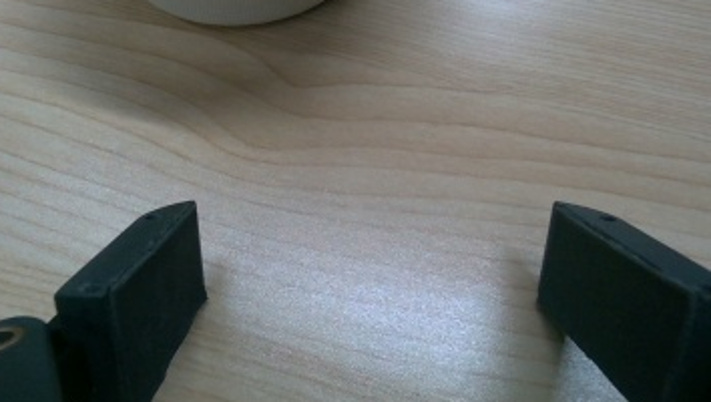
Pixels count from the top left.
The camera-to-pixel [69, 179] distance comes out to 0.115 m.
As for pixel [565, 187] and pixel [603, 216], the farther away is pixel [565, 187].
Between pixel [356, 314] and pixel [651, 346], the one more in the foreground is pixel [651, 346].
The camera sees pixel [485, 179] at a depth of 0.120 m.
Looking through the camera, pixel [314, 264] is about 0.107 m away.
